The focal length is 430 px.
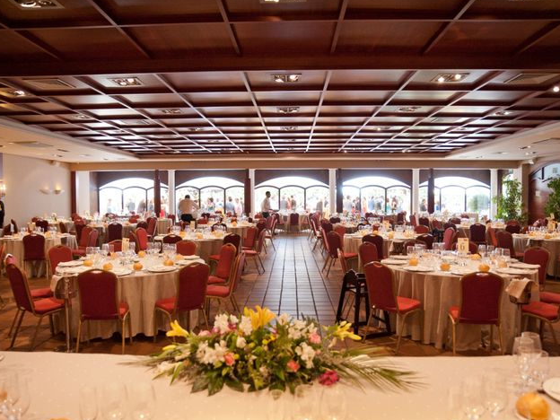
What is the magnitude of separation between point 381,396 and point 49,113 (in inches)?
358

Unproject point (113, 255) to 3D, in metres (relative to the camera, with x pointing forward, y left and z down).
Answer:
(5.85, 2.24, 0.61)

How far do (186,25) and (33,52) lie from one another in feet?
7.40

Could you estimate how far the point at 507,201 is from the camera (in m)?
17.8

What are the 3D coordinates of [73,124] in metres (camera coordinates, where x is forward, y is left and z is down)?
(10.01, 4.76, -1.97)

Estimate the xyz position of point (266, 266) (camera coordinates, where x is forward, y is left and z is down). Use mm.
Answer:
(10141, 325, 1329)

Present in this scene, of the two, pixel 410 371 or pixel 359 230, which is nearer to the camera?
pixel 410 371

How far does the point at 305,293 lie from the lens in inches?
290

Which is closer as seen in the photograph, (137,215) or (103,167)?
(137,215)

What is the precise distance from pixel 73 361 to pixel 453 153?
1647cm

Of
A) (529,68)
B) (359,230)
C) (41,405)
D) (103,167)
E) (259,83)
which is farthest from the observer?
(103,167)

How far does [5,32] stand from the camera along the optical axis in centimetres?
472

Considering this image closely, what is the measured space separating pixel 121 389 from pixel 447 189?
78.8ft

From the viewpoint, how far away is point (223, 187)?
77.6 ft

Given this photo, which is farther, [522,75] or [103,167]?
[103,167]

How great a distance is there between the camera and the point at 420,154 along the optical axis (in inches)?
675

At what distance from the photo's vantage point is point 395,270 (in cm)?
526

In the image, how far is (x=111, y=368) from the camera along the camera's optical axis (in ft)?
6.47

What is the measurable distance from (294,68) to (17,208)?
13.8 metres

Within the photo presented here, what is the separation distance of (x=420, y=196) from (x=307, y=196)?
241 inches

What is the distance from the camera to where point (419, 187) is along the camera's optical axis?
2277 cm

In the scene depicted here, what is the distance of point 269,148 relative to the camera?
51.0 feet

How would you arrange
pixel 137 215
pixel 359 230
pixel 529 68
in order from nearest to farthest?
pixel 529 68 < pixel 359 230 < pixel 137 215
